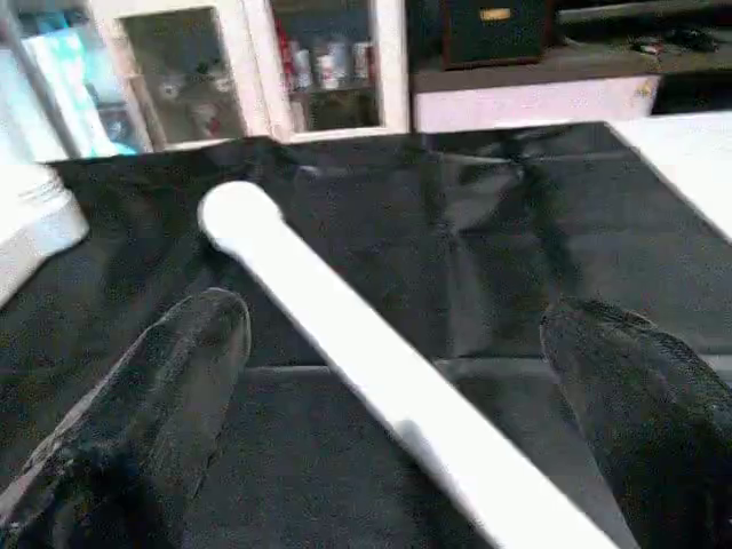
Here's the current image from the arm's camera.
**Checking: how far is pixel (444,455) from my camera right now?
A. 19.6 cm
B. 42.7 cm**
A.

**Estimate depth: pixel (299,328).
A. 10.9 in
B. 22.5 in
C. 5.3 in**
A.

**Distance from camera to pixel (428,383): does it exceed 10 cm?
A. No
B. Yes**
B.

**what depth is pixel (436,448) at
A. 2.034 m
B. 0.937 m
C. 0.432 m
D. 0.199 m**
D.

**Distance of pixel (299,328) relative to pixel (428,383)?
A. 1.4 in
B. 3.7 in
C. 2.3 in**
B.

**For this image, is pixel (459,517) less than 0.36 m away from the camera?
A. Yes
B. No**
A.

